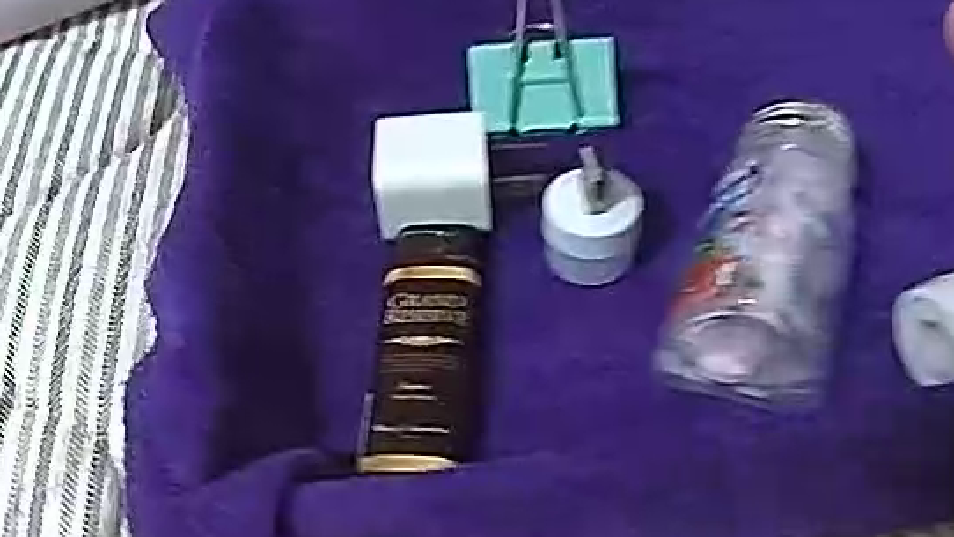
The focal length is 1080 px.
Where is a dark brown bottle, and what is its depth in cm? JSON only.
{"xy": [423, 351], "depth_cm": 25.2}
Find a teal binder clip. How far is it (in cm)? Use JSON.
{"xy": [546, 74], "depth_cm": 30.2}
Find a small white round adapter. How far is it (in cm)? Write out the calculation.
Pixel: (590, 224)
Opposite edges: (592, 150), (592, 286)
Apparent size = 286 - 150 = 136 px
Actual size ≈ 3.4 cm
Distance = focal length × actual size / apparent size = 1080 × 3.4 / 136 = 27.0 cm
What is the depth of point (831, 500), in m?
0.227
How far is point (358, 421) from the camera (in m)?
0.252
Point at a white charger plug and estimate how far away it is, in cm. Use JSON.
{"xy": [432, 171], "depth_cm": 26.6}
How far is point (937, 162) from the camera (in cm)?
30.6
